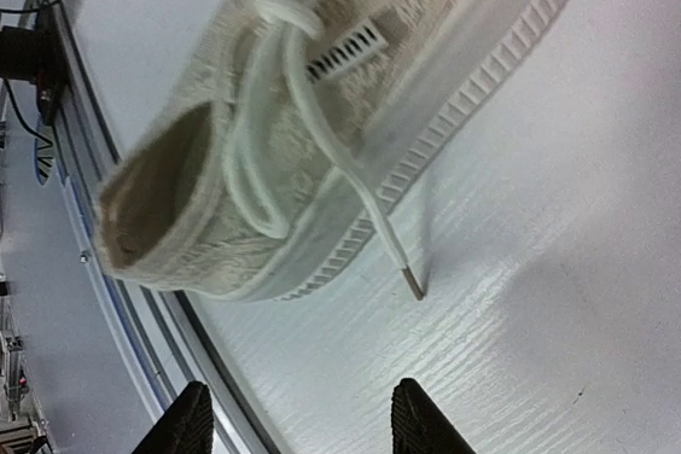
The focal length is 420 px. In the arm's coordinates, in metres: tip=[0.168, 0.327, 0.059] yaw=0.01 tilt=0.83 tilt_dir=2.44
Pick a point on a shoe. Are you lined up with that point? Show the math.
Shoe: pixel (377, 17)
Going straight down, the gripper lands at: (423, 329)
Gap right in the image: about 0.012 m (measured in the arm's xy plane; from this camera angle, the point appears left of the landing spot)
Gap up in the image: about 0.095 m
Image right, in the arm's axes = (cos(yaw), sin(yaw)) = (cos(0.01), sin(0.01)) = (1.000, 0.010)
Image up, in the arm's axes = (-sin(yaw), cos(yaw)) = (-0.010, 1.000)
Move = gap right * image right + gap up * image up = 0.012 * (1.000, 0.010) + 0.095 * (-0.010, 1.000) = (0.011, 0.095) m
Target = tip + move = (0.168, 0.327) + (0.011, 0.095) = (0.179, 0.422) m
Length of the move = sqrt(0.011^2 + 0.095^2) = 0.096 m
Lined up (within 0.02 m)? 0.096 >= 0.02, so no
